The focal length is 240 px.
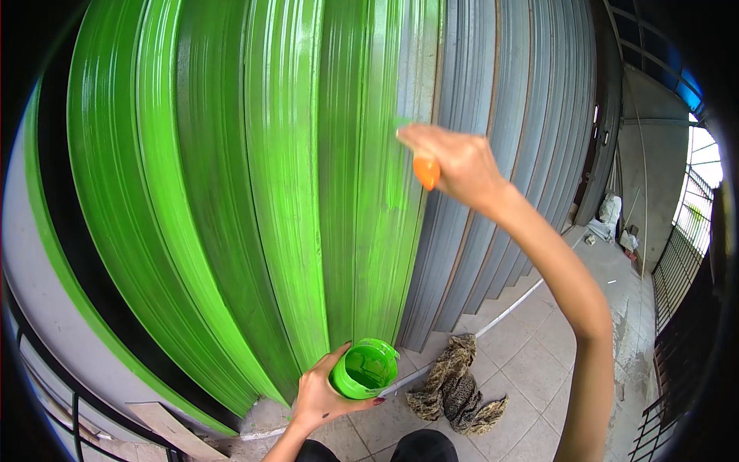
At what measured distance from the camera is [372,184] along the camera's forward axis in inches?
14.52

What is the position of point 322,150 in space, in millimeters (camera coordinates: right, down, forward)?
(-51, -103, 258)

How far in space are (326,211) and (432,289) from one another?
15.81 inches

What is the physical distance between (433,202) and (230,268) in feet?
1.320

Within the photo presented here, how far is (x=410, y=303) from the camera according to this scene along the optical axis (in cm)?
65.4

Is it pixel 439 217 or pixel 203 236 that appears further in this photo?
pixel 439 217

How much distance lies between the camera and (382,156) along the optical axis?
0.344m

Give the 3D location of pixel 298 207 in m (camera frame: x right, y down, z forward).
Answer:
(-0.087, -0.040, 0.294)

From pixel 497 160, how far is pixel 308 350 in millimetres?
629

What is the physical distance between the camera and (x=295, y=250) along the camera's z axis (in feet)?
1.100

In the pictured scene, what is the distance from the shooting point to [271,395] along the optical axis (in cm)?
50.2

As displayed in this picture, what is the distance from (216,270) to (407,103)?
1.150ft

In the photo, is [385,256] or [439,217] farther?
[439,217]

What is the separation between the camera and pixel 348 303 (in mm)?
486

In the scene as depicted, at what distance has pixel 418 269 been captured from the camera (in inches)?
22.90

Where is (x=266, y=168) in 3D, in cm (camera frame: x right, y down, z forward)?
(-13.2, -9.3, 28.2)

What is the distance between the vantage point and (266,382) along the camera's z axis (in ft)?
1.441

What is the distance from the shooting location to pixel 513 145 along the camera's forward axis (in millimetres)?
457

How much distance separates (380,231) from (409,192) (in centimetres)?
8.8

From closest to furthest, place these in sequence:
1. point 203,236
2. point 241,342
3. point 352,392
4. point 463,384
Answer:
point 203,236 < point 352,392 < point 241,342 < point 463,384

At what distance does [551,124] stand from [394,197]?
0.677 metres

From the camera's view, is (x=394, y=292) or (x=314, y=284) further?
(x=394, y=292)

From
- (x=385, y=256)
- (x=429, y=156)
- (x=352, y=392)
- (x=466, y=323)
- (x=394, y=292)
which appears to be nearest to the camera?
(x=429, y=156)
